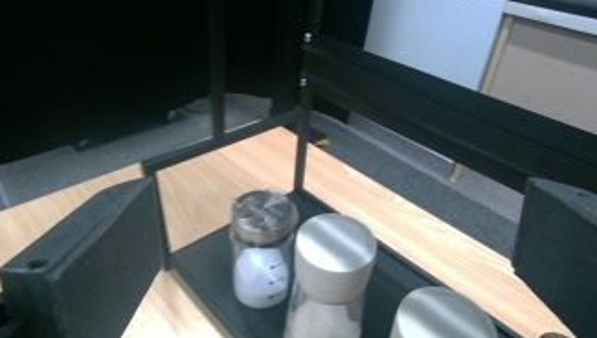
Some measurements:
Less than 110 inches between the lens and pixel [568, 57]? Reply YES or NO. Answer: YES
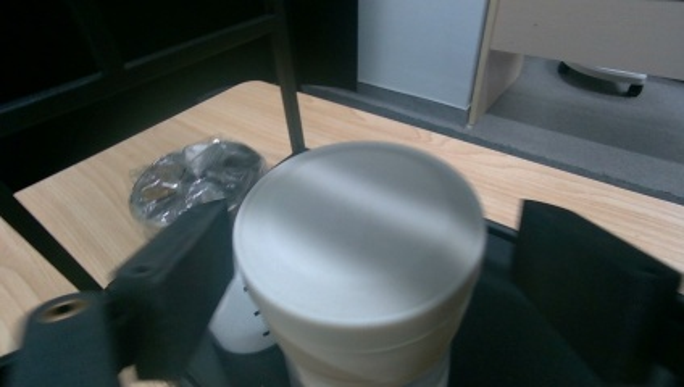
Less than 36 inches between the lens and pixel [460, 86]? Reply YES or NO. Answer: NO
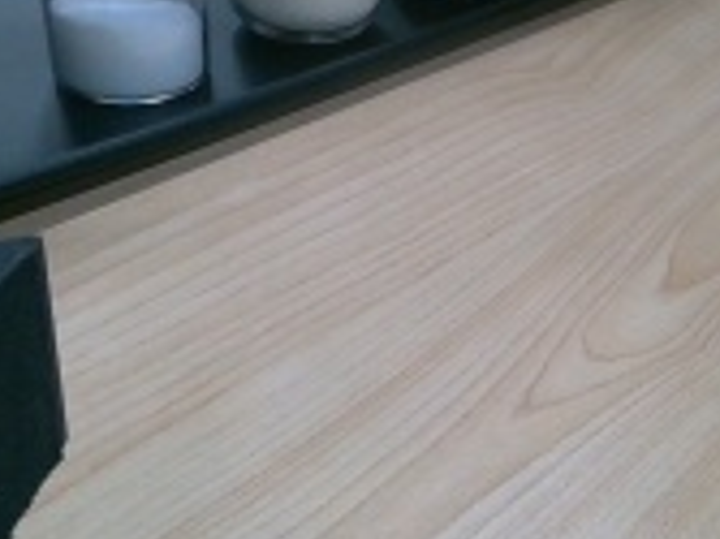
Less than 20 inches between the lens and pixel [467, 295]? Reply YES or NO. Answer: YES
